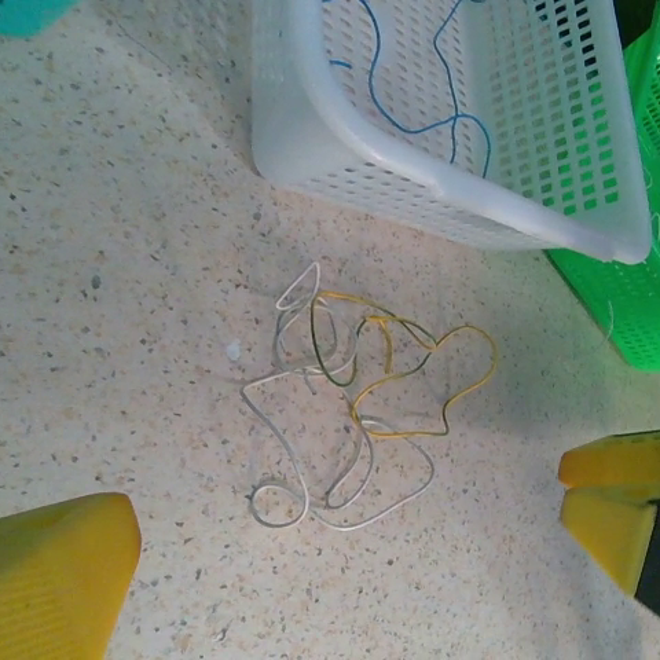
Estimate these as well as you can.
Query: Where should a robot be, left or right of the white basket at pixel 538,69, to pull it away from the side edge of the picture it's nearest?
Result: left
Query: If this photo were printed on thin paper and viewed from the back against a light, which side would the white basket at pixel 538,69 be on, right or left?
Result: left
